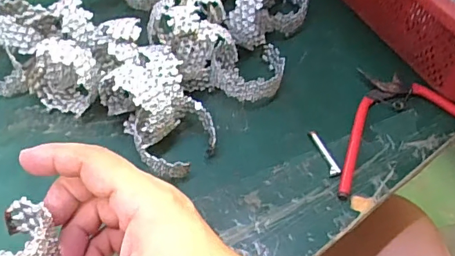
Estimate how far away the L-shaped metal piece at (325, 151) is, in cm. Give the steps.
Edges: (313, 131), (337, 176)
Actual span ≈ 4.1 cm
Apparent span = √((337 - 313)² + (176 - 131)²) = 51 px
Focal length ≈ 460 px
Depth = focal length · actual span / apparent span = 460 · 4.1 / 51 = 37.0 cm
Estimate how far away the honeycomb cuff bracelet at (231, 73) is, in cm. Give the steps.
Edges: (210, 72), (283, 72)
Actual span ≈ 6.3 cm
Apparent span = 283 - 210 = 73 px
Depth = focal length · actual span / apparent span = 460 · 6.3 / 73 = 39.7 cm
